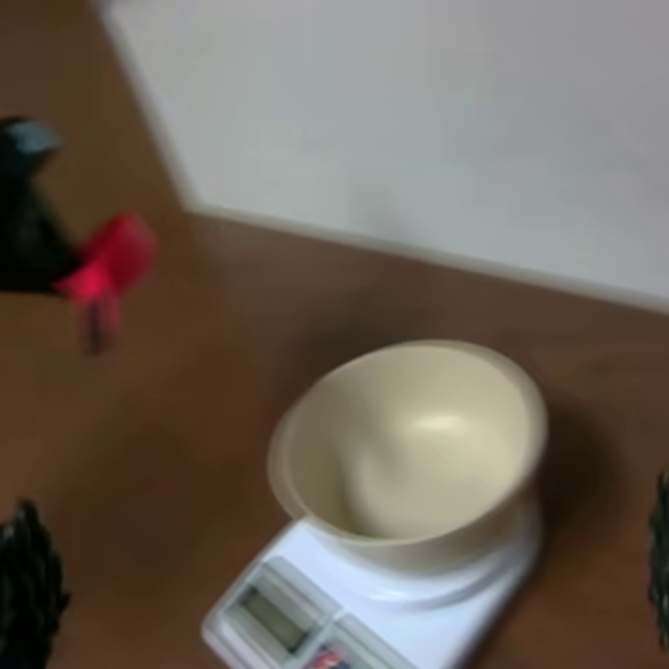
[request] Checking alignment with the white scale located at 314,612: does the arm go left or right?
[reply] left
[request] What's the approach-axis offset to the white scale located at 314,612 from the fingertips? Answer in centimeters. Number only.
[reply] 21
